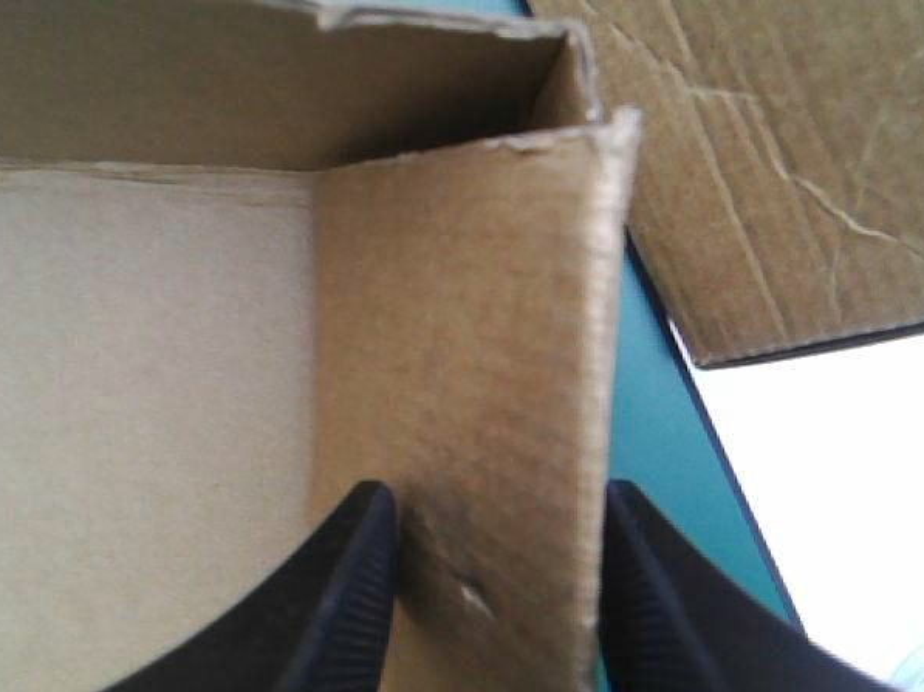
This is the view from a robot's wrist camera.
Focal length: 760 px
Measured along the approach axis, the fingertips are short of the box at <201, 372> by 6.3 cm.
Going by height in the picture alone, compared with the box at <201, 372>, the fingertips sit lower.
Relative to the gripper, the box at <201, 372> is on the left.
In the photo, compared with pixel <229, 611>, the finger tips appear higher.
